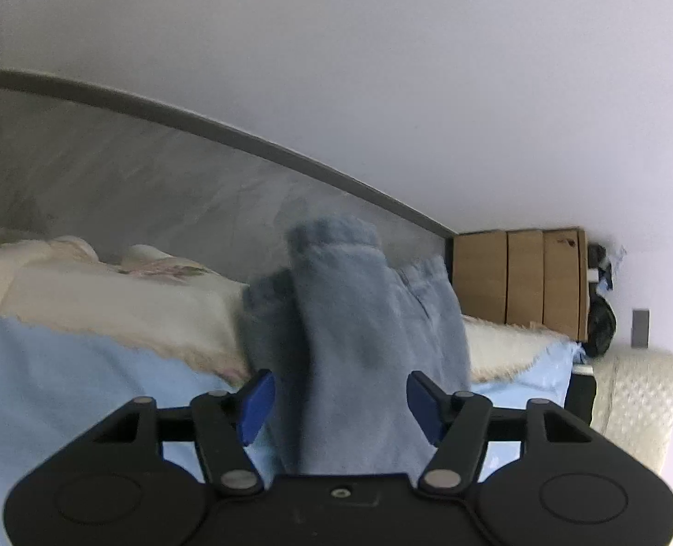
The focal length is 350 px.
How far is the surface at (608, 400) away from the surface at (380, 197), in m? 1.206 m
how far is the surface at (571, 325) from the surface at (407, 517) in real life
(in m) 1.206 m
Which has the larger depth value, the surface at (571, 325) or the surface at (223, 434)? the surface at (571, 325)
